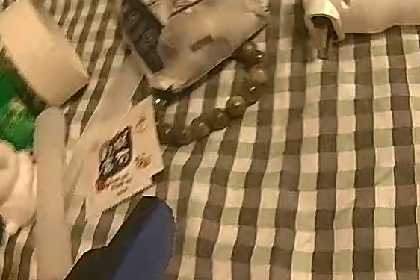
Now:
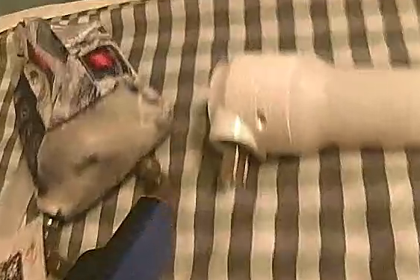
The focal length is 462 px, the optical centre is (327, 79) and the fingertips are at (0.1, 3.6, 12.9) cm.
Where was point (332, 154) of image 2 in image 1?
[395, 33]
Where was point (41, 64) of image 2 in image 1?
out of view
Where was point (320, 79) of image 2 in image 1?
out of view
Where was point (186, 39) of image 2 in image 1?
out of view
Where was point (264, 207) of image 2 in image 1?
[346, 69]
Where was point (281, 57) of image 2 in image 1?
out of view
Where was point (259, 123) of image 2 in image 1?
[344, 5]
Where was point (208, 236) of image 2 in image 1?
[301, 93]
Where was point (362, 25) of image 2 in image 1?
out of view
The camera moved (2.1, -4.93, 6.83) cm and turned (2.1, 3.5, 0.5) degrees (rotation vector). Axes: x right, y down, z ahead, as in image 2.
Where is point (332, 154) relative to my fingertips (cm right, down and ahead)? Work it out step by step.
Match in image 1: (395, 33)
Lens distortion: small
Without the rotation = (395, 33) rotated by (-2.1, -3.5, -0.5) degrees = (366, 50)
Shift in y = 50 − 154 = -104 px
Pixels from centre = 50 − 79 = -29 px
Depth = (focal length × move down − pixels from centre × move ahead) ÷ shift = (462 × (-4.93) − (-29) × 6.83) ÷ (-104) = (-2277.66 − (-198.07)) ÷ (-104) = -2079.59 ÷ (-104) = 20.0 cm
Right of the camera = (x − centre x) × depth ÷ focal length = (332 − 327) × 20.0 ÷ 462 = 0.2 cm
Down from the camera = (y − centre y) × depth ÷ focal length = (154 − 79) × 20.0 ÷ 462 = 3.2 cm
From the fingertips = (right, down, depth) − fingertips = (0.2, 3.2, 20.0) − (0.1, 3.6, 12.9) = (0.1, -0.4, 7.1) cm
Would the fingertips close on that exact spot? no
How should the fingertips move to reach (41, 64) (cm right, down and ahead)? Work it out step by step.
Match in image 1: out of view, so can't triangulate
Depth by eye ≈ 20.3 cm
Right of the camera ≈ -14.6 cm
Down from the camera ≈ -0.8 cm
From the fingertips = (right, down, depth) − fingertips = (-14.6, -0.8, 20.3) − (0.1, 3.6, 12.9) = (-14.7, -4.4, 7.4) cm
Would the fingertips close on that exact spot? no
